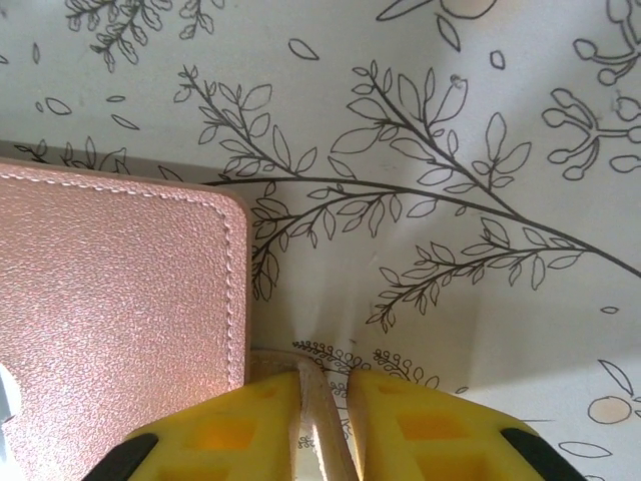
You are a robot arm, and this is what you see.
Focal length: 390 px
Operator: Say the depth of pixel (349, 139). A rough figure will do. Reply in plain English.
Robot: From the lens, pixel (349, 139) is about 0.07 metres away.
Operator: pixel (579, 339) further than 0.2 metres from cam
Reply YES or NO.
Robot: NO
Operator: What's the z-distance of pixel (286, 69) from the camera? A rough figure will do. Reply in plain English.
Robot: Measured from the camera, pixel (286, 69) is 0.07 metres away.
Operator: What's the spatial distance between pixel (612, 114) and pixel (579, 339)? A rough figure will do. Reply in plain English.
Robot: The real-world distance between pixel (612, 114) and pixel (579, 339) is approximately 0.04 metres.
Operator: depth from camera for pixel (211, 295)
A rough figure will do. Reply in plain English.
Robot: Pixel (211, 295) sits 0.08 metres from the camera.
Operator: Verify: pixel (612, 114) has smaller depth from the camera than pixel (514, 389). Reply YES or NO.
Robot: YES
Operator: What's the depth of pixel (108, 31) in this frame? A rough figure will do. Reply in plain English.
Robot: The distance from the camera to pixel (108, 31) is 0.07 metres.
